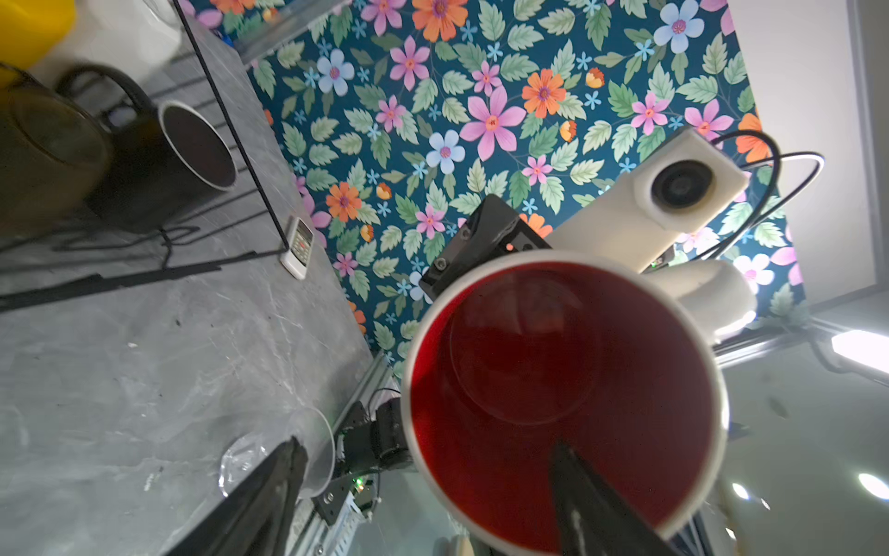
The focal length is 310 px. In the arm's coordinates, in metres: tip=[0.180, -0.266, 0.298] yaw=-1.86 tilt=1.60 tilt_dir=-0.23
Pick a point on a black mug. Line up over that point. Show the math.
Black mug: pixel (159, 159)
Going straight down, the gripper lands at: (423, 461)
Offset right in the image ≈ -0.161 m
Offset up in the image ≈ 0.207 m
Image right, in the arm's axes = (cos(yaw), sin(yaw)) = (cos(-1.86), sin(-1.86)) = (-0.285, -0.958)
Image up, in the arm's axes = (-sin(yaw), cos(yaw)) = (0.958, -0.285)
Move = offset right * image right + offset up * image up = -0.161 * (-0.285, -0.958) + 0.207 * (0.958, -0.285) = (0.244, 0.095) m
Goal = tip + move = (0.180, -0.266) + (0.244, 0.095) = (0.424, -0.171) m
Length of the move = sqrt(0.244^2 + 0.095^2) = 0.262 m
Lined up before moving (within 0.02 m)? 0.262 >= 0.02, so no
